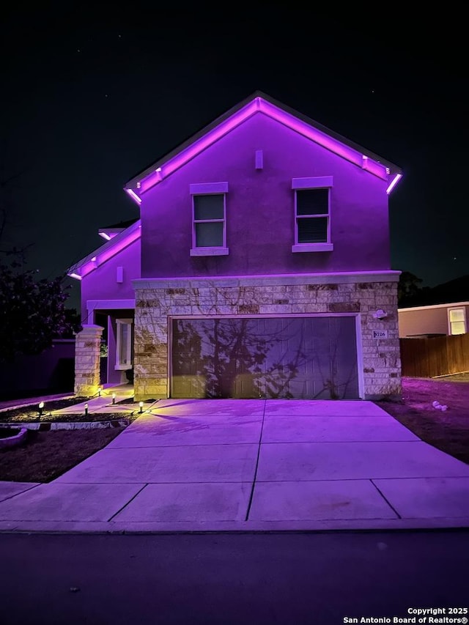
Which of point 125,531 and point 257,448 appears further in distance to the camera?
point 257,448

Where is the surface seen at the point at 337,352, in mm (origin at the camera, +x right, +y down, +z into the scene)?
(2859, 1099, 12062)

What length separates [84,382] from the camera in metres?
14.3

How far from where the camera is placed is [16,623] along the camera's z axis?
320cm

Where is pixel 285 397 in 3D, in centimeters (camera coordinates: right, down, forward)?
(142, 238, 1216)

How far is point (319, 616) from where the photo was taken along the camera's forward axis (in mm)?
3133

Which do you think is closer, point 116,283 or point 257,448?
point 257,448

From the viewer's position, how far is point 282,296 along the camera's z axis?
1219 centimetres

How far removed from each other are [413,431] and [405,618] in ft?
19.4

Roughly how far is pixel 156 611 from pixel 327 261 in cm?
1026

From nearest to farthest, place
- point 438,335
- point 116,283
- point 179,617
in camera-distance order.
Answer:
1. point 179,617
2. point 116,283
3. point 438,335

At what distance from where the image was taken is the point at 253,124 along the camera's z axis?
12.8 meters

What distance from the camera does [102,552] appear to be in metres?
4.29

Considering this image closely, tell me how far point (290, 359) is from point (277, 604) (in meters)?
8.98

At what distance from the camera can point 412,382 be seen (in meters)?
17.0

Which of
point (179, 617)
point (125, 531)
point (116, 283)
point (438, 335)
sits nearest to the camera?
point (179, 617)

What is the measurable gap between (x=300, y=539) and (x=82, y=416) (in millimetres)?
7485

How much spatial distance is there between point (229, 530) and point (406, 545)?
1.80 meters

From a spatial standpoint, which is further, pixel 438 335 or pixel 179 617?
pixel 438 335

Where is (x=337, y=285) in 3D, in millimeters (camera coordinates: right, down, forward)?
(2859, -753, 12062)

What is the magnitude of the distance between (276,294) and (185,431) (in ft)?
15.8

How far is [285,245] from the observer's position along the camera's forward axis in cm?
1242

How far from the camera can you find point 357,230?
12211mm
